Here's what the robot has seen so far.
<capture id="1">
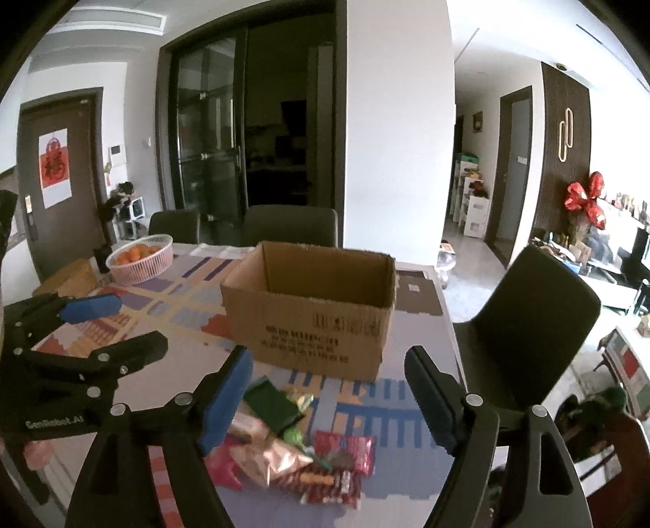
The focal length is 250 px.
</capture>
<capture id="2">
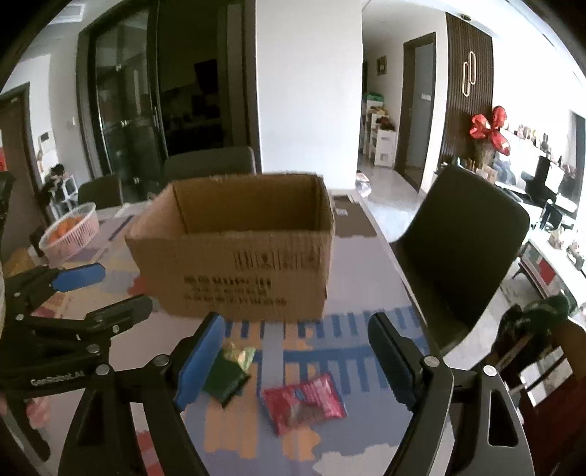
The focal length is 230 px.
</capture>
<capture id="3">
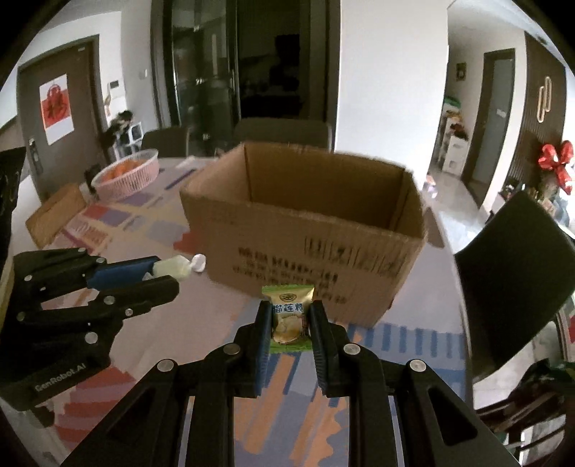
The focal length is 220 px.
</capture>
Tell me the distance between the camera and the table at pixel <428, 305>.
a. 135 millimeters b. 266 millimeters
b

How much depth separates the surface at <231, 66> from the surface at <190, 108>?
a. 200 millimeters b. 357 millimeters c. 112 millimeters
b

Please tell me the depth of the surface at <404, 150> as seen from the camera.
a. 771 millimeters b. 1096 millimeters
b

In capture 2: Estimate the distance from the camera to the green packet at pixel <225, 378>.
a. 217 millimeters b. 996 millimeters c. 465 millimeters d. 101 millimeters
a

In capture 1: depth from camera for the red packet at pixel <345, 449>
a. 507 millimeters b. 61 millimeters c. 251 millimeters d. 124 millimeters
c

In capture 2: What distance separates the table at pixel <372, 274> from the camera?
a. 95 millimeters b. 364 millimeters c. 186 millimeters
b

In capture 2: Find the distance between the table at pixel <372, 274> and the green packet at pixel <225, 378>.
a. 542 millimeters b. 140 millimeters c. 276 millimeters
c

